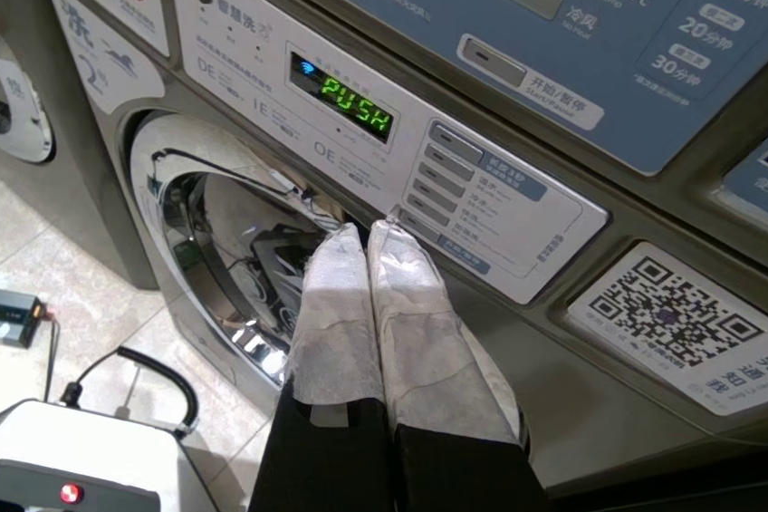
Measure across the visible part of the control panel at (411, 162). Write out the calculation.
Physical span ≈ 27.7 cm
Opposite edges: (177, 17), (568, 260)
Span in the image = √((568 − 177)² + (260 − 17)²) = 460 px
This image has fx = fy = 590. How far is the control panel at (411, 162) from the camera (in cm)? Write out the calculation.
Distance from the camera = focal length × physical span ÷ span in the image = 590 × 27.7 ÷ 460 = 35.5 cm
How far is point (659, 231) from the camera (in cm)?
25.6
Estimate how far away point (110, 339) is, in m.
1.218
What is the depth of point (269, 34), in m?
0.324
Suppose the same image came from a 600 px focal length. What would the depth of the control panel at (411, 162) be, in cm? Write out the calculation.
Distance from the camera = focal length × physical span ÷ span in the image = 600 × 27.7 ÷ 460 = 36.1 cm
